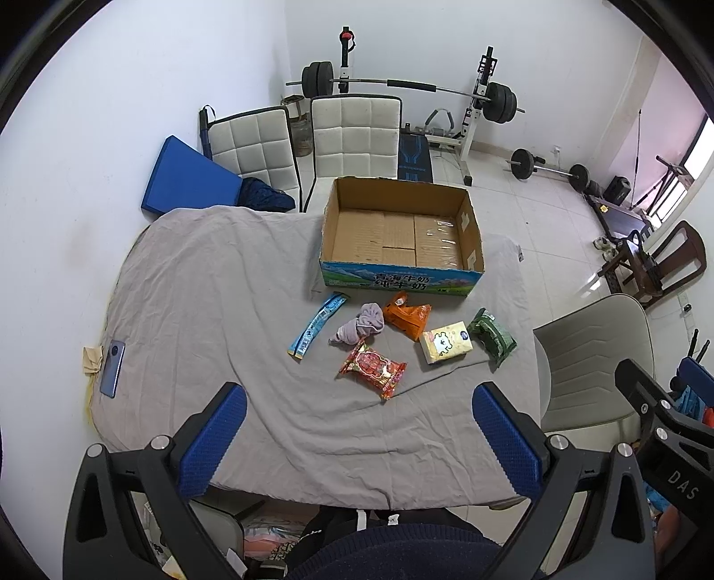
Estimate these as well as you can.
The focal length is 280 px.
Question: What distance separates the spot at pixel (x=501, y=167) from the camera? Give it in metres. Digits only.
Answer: 1.870

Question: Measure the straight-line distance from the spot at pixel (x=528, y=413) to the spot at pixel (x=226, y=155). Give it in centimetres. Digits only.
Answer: 129.0

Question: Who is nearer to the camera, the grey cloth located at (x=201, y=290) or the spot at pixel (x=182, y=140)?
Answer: grey cloth located at (x=201, y=290)

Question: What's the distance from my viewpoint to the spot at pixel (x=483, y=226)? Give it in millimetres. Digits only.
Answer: 1536

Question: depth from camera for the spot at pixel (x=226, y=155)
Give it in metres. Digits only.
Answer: 0.905

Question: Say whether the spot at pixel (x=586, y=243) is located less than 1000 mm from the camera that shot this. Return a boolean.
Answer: False

